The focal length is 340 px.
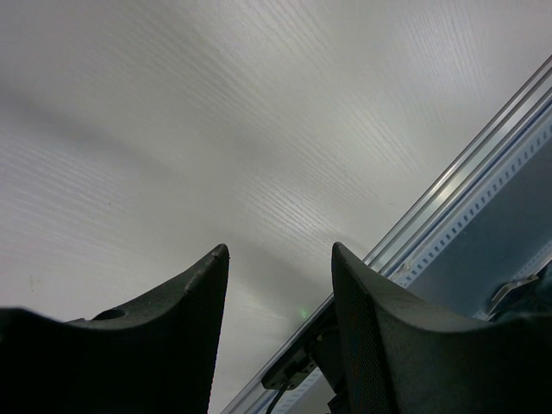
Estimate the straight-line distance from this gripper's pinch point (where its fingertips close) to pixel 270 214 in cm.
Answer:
13.6

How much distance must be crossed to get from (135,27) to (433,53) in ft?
0.745

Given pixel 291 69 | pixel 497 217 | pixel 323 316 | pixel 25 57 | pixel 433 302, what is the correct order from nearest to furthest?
pixel 25 57 < pixel 291 69 < pixel 323 316 < pixel 497 217 < pixel 433 302

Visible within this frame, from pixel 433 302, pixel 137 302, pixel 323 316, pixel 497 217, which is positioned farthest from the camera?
pixel 433 302

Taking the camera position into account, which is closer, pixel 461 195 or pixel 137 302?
pixel 137 302

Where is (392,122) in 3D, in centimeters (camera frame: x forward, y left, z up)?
(29.4, -9.7, 7.5)

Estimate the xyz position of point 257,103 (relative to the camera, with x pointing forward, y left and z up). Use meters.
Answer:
(0.225, 0.016, 0.070)

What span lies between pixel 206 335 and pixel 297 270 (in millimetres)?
244

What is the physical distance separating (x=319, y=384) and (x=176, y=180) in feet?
1.415

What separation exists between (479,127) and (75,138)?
373mm

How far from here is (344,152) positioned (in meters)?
0.287

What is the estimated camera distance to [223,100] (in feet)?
0.702

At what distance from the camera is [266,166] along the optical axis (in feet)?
0.844

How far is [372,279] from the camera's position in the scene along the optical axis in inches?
3.99

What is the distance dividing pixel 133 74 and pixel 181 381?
163 mm

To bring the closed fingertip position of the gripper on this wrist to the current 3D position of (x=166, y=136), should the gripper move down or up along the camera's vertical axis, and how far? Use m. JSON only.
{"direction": "up", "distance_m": 0.063}

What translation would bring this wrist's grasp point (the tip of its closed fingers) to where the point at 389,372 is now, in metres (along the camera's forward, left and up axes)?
(-0.081, -0.024, -0.015)

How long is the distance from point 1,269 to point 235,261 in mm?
160

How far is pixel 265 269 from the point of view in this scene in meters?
0.320

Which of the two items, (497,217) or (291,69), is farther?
(497,217)

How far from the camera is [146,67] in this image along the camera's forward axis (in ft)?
0.603

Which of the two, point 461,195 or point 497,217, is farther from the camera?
point 497,217

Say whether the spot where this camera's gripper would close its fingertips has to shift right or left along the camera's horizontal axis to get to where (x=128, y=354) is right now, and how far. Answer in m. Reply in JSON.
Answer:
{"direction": "left", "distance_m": 0.023}

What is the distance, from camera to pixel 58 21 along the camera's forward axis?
157 mm

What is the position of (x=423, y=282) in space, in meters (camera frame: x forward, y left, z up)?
(0.494, -0.210, -0.109)

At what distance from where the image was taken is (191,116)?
0.210 m

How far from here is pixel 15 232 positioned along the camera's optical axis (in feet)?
0.646
